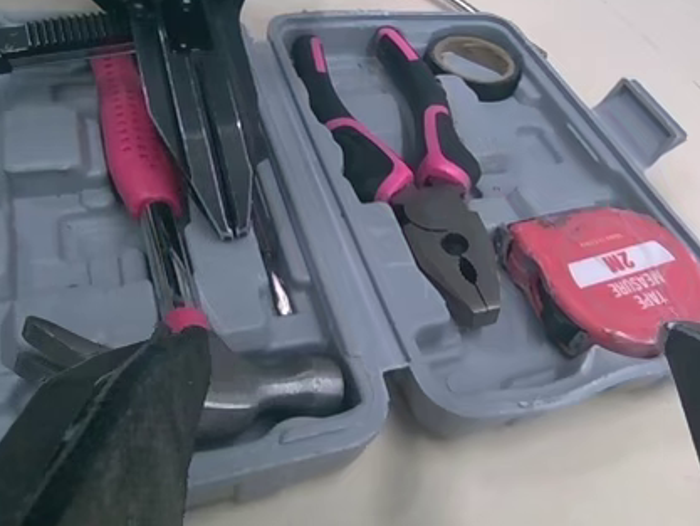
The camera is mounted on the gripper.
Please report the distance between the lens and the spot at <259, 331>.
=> 18.1 centimeters or so.
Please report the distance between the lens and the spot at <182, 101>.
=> 20.4 centimeters or so.
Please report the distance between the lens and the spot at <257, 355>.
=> 17.8 centimeters or so.
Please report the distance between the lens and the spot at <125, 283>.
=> 18.9 centimeters or so.
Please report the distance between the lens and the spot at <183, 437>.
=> 8.9 centimeters or so.
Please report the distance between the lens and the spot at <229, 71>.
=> 21.0 centimeters or so.
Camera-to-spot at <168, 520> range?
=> About 8.1 centimeters.
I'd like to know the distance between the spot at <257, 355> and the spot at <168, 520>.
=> Estimated: 9.8 centimeters.
